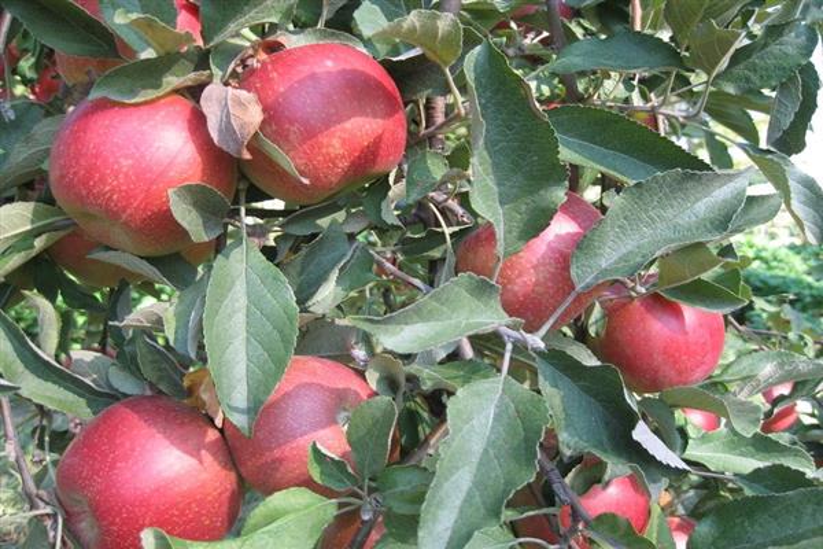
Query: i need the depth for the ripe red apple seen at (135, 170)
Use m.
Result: 0.600
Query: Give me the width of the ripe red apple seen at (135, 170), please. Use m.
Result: 0.078
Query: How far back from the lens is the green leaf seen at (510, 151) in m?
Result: 0.572
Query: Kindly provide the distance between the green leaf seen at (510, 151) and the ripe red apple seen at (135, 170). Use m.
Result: 0.164
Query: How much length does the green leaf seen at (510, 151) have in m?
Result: 0.084
